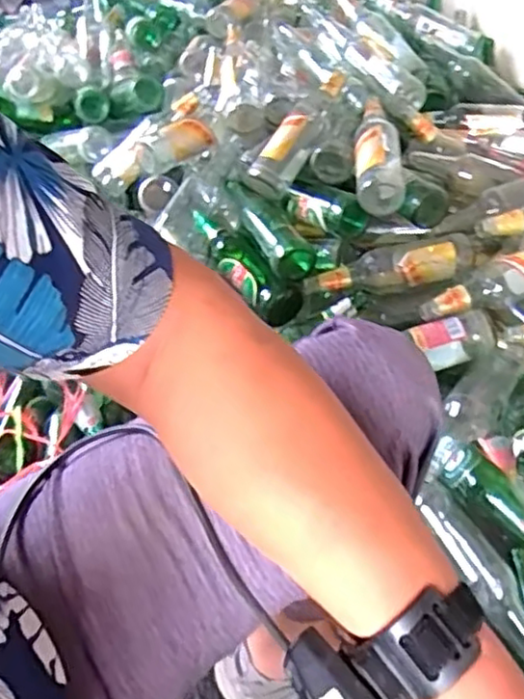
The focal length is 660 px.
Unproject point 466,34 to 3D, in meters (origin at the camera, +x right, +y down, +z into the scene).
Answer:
(0.407, -0.627, 1.242)

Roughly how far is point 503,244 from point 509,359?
0.19 m

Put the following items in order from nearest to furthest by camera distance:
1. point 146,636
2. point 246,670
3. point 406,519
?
point 406,519
point 146,636
point 246,670

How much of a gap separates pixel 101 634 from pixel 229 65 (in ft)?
3.31

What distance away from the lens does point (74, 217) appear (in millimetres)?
298

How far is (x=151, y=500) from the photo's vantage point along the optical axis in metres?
0.42

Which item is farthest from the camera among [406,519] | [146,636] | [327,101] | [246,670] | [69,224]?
[327,101]

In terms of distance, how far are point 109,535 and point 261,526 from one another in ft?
0.38

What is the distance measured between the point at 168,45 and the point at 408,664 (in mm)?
1393

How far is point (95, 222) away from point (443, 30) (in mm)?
1170

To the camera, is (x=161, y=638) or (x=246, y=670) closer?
(x=161, y=638)

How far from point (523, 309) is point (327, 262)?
0.986 feet

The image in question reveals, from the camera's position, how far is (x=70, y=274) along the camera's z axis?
295 mm

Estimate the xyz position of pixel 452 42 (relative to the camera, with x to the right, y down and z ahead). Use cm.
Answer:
(37.8, -60.8, 124.1)

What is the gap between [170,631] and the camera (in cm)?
42.0

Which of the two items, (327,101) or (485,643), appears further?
(327,101)

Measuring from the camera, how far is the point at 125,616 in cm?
41.1

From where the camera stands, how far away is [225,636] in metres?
0.45

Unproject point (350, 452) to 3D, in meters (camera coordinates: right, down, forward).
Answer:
(0.047, 0.054, 0.351)

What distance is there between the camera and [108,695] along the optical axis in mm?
424

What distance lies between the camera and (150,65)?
138.1 centimetres

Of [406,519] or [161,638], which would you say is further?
[161,638]

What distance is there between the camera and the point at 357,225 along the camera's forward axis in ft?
3.18
